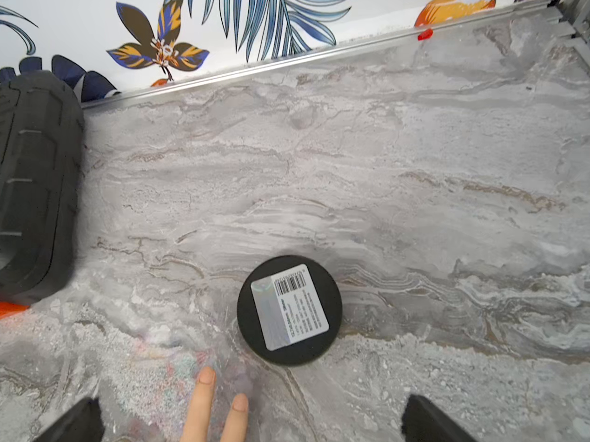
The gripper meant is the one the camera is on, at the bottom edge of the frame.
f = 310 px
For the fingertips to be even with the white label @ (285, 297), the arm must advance 6 in.
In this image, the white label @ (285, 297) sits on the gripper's right.
